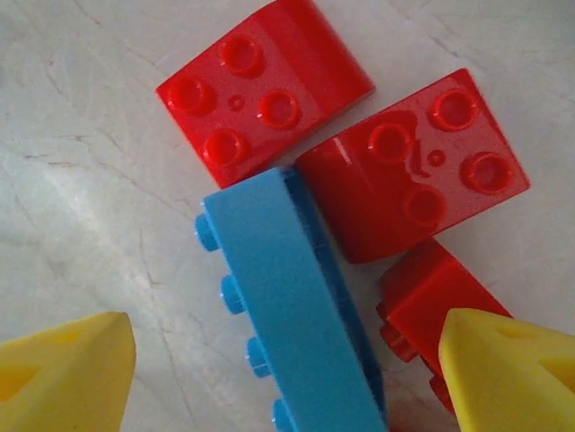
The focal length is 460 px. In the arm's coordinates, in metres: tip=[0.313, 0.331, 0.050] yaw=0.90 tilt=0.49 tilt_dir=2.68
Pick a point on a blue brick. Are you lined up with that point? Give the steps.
Blue brick: pixel (286, 313)
Going straight down, the gripper lands at: (290, 326)
Offset right in the image ≈ -0.001 m
Offset up in the image ≈ 0.003 m
Image right, in the arm's axes = (cos(yaw), sin(yaw)) = (cos(0.90), sin(0.90)) = (0.622, 0.783)
Image up, in the arm's axes = (-sin(yaw), cos(yaw)) = (-0.783, 0.622)
Move = offset right × image right + offset up × image up = -0.001 × (0.622, 0.783) + 0.003 × (-0.783, 0.622) = (-0.003, 0.001) m
Target = tip + move = (0.313, 0.331) + (-0.003, 0.001) = (0.310, 0.332) m
Length of the move = √((-0.003)² + 0.001²) = 0.003 m
Lined up (within 0.02 m)? 0.003 < 0.02, so yes
